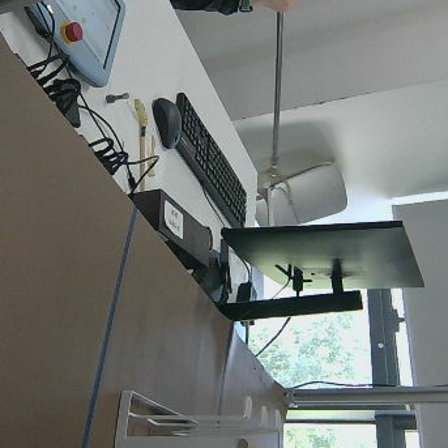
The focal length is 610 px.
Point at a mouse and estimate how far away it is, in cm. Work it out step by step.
Pixel: (165, 112)
Opposite edges: (161, 98), (176, 143)
Size in the image = √((176 - 161)² + (143 - 98)²) = 47 px
True size ≈ 9.8 cm
Depth = focal length × true size / size in the image = 610 × 9.8 / 47 = 127.2 cm
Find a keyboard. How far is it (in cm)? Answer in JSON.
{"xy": [197, 148], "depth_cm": 140.7}
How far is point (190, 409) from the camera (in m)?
0.960
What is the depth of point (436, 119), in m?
2.390
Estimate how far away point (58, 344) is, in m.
0.677
